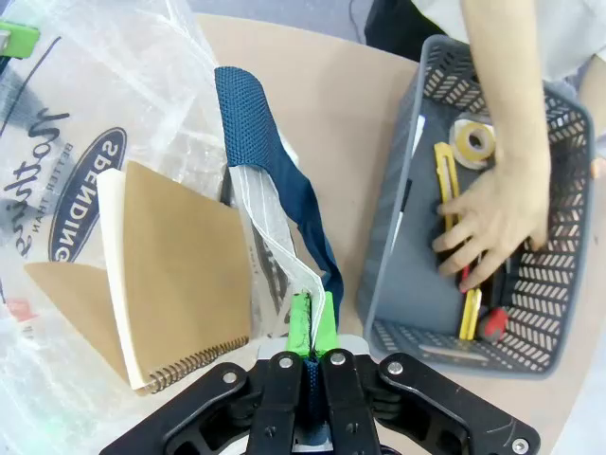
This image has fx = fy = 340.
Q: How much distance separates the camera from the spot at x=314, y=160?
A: 40.0 cm
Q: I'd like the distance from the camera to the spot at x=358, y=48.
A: 40.6 cm
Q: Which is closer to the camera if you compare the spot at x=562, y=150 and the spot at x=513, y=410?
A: the spot at x=562, y=150
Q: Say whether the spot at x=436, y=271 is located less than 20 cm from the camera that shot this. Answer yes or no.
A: no
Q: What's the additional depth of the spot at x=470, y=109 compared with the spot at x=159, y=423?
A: 31.6 cm
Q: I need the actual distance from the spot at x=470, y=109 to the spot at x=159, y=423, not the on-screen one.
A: 45.5 cm
